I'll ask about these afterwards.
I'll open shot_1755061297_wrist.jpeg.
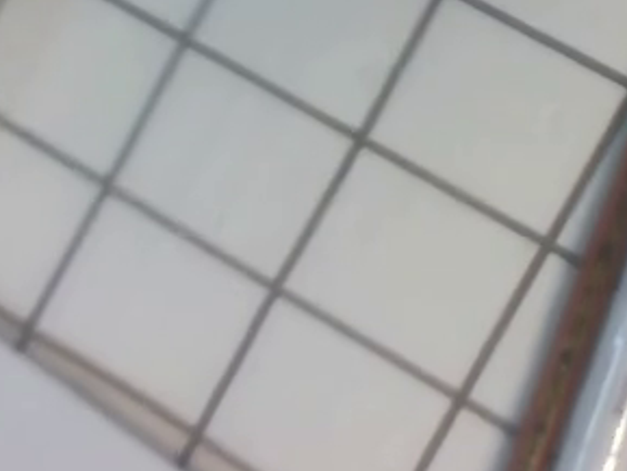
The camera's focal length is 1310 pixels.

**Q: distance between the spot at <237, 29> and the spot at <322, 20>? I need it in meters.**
Looks like 0.021 m.

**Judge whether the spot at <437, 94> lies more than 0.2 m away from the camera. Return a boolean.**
True

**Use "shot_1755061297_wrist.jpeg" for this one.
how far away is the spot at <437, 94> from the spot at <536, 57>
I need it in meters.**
Roughly 0.025 m in a straight line.

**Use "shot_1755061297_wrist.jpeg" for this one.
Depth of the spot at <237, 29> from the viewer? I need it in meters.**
0.318 m.

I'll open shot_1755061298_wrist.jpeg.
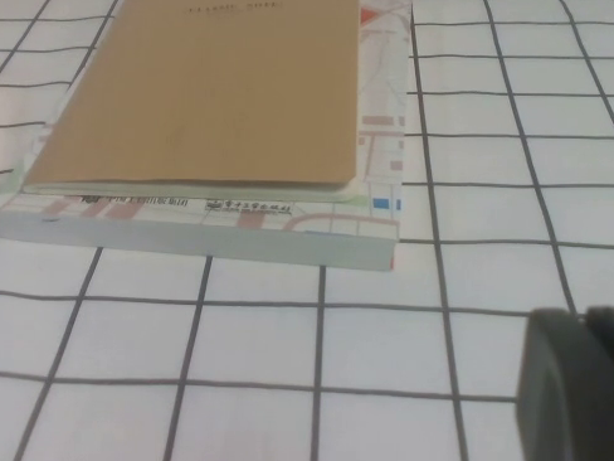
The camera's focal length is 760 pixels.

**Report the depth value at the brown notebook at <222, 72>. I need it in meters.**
0.380 m from the camera.

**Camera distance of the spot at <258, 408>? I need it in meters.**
Approximately 0.265 m.

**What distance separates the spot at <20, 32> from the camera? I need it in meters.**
The camera is 0.471 m from the spot at <20, 32>.

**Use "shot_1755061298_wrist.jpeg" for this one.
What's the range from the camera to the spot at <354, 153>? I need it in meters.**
0.329 m or so.

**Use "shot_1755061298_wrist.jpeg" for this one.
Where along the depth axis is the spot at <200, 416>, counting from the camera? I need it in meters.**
It's roughly 0.263 m from the lens.

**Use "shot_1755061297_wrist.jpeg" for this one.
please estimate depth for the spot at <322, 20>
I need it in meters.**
Depth: 0.312 m.

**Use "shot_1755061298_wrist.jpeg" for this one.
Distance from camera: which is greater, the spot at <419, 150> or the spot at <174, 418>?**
That would be the spot at <419, 150>.

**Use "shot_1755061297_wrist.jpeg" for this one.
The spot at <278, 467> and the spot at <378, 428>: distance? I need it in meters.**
0.026 m or so.

